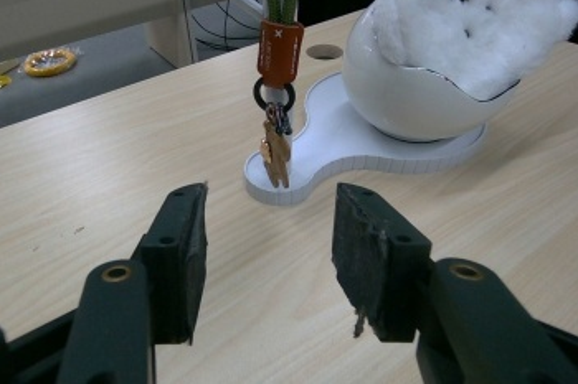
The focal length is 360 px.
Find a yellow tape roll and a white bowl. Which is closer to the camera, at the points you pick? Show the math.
Yellow tape roll: at (48, 63), depth ~ 199.6 cm
White bowl: at (413, 94), depth ~ 25.5 cm
Depths: 25.5 < 199.6
Answer: white bowl
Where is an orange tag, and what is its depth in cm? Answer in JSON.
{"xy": [281, 53], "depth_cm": 21.0}
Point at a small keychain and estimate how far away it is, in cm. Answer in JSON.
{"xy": [274, 144], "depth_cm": 25.1}
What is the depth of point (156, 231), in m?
0.077
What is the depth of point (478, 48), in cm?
26.1
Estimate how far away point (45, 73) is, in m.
1.952
